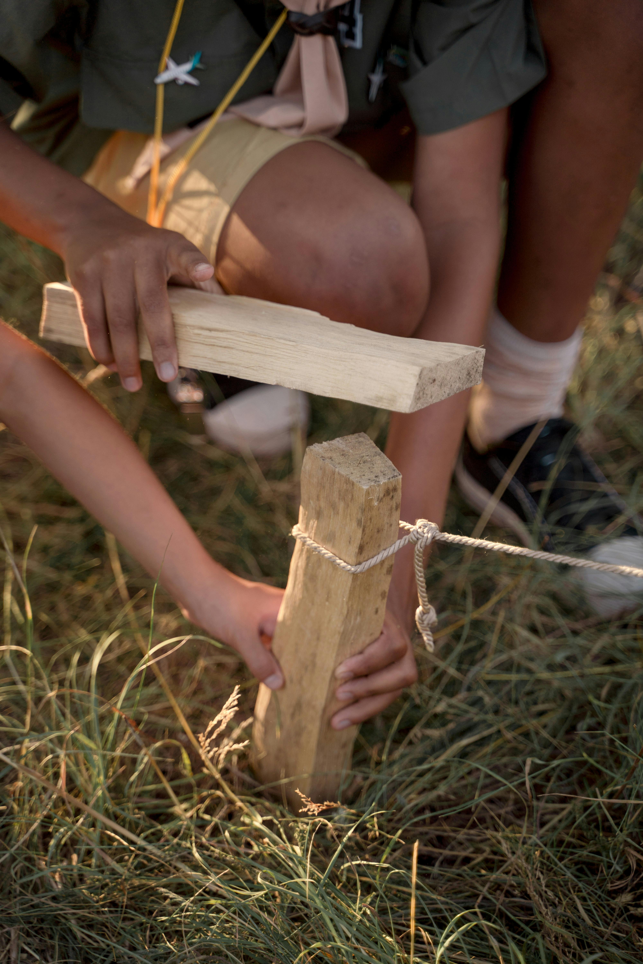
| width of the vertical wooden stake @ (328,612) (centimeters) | 7 |
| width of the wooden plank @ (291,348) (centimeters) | 5 |
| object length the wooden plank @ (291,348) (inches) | 11 |
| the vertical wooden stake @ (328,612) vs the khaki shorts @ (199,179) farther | khaki shorts |
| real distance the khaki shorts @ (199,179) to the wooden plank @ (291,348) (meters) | 0.29 |
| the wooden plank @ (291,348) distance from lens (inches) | 22 |
